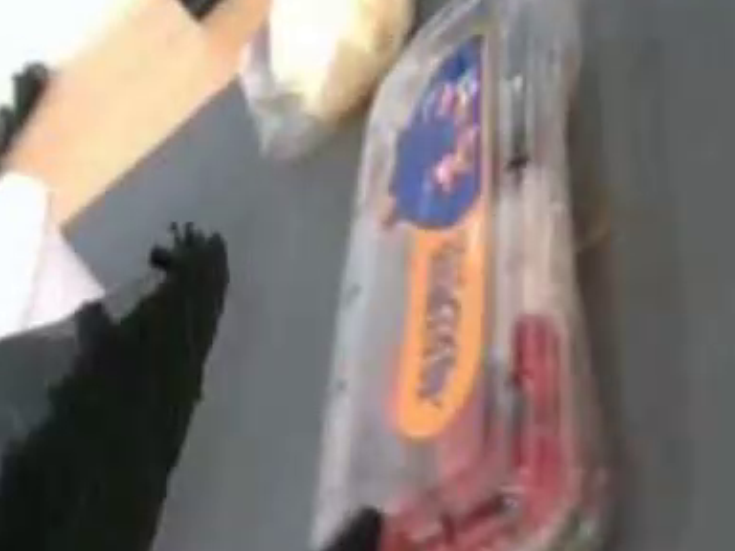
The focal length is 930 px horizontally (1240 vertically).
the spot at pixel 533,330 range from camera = 0.292 m
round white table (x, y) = can't see any round white table
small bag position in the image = 334,18
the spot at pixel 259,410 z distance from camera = 0.434 m
